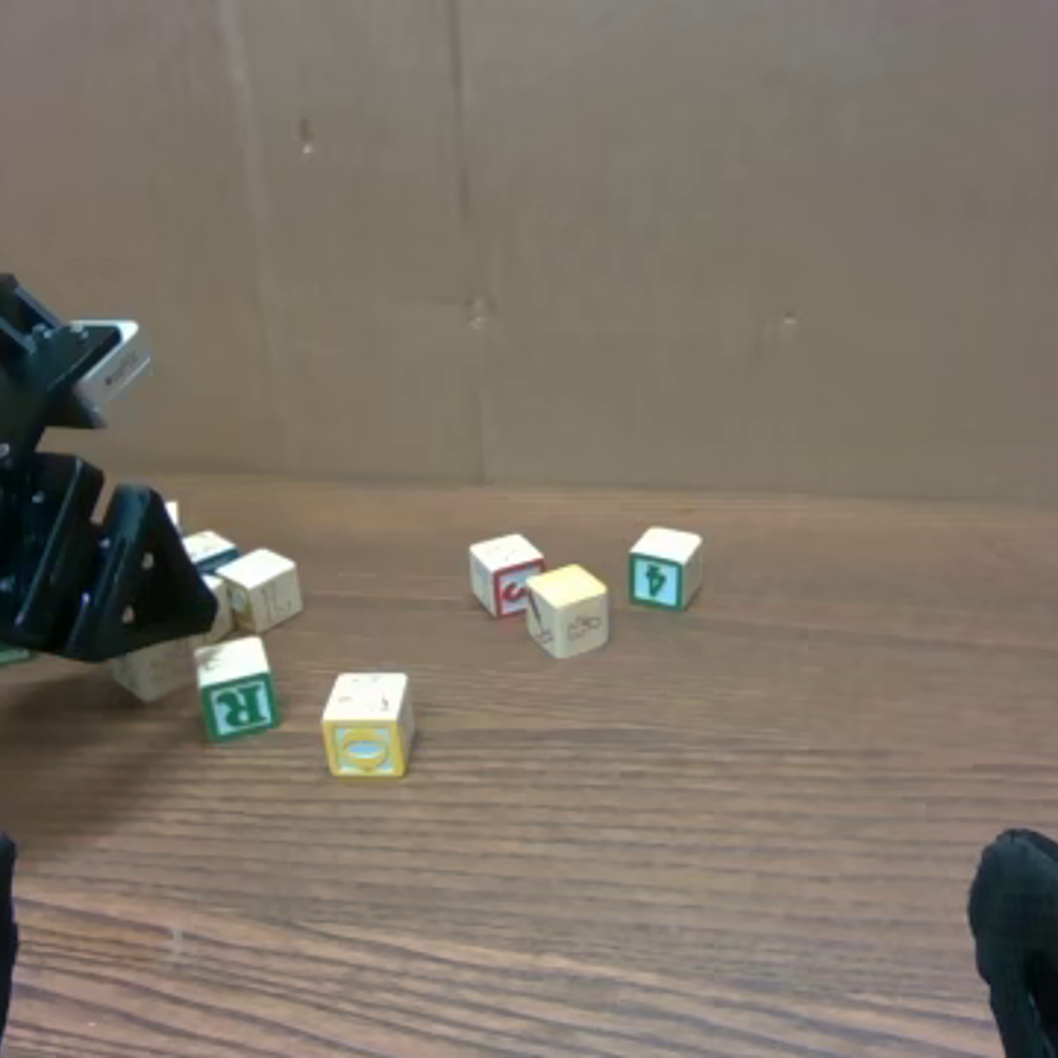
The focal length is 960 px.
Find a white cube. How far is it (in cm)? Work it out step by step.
Position in the image: (263, 577)
Opposite edges: (251, 552), (275, 625)
Apparent span = sqrt((275 - 251)^2 + (625 - 552)^2) = 77 px
True span: about 4.0 cm
Depth = focal length * true span / apparent span = 960 * 4.0 / 77 = 49.9 cm
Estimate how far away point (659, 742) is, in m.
0.395
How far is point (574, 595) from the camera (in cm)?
44.6
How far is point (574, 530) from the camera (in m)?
0.579
